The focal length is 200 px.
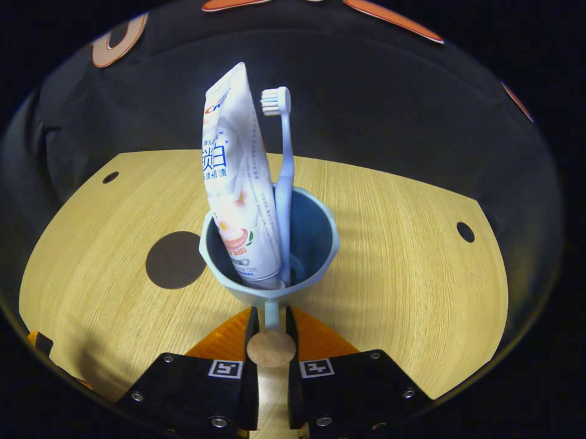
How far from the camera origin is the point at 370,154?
1.281 feet

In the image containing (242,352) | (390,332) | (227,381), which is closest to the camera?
(227,381)

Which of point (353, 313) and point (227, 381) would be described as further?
point (353, 313)

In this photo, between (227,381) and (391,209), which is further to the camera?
(391,209)

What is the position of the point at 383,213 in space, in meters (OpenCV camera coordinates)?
(0.134, -0.014, 0.278)

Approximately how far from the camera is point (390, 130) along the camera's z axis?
343mm

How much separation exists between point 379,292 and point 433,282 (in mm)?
89

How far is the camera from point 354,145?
0.385m

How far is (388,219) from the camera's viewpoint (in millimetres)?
271

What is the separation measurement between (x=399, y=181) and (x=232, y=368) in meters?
0.408

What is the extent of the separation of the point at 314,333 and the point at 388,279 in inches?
5.90

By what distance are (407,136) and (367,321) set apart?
15.54 inches

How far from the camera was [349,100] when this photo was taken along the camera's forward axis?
0.313 m

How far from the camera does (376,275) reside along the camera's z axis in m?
0.206

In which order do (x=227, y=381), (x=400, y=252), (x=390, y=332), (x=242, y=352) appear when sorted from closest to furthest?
(x=227, y=381) → (x=242, y=352) → (x=390, y=332) → (x=400, y=252)

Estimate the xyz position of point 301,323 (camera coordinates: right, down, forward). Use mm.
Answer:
(7, 68, 103)

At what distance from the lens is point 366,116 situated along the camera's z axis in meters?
0.332

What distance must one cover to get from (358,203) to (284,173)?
0.190m

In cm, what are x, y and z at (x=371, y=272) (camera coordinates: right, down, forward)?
(9.0, 6.4, 20.8)

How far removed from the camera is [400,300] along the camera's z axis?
185 millimetres

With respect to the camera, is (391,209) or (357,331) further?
(391,209)

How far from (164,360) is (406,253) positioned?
273mm

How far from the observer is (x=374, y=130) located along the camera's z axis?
35.4 cm
